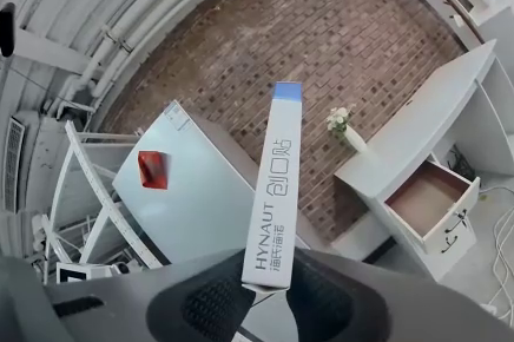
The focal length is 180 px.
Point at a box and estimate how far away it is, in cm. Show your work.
Location: (276, 185)
Edge pixels: (256, 182), (298, 188)
Size in pixels = sqrt((298 - 256)^2 + (188 - 182)^2) = 42 px
Physical size: about 2.4 cm
Distance = focal length * physical size / size in pixels = 180 * 2.4 / 42 = 10.3 cm
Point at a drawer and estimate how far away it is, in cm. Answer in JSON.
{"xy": [432, 202], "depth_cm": 61.1}
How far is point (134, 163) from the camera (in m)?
0.641
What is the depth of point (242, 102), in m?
1.192
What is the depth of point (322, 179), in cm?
118.8
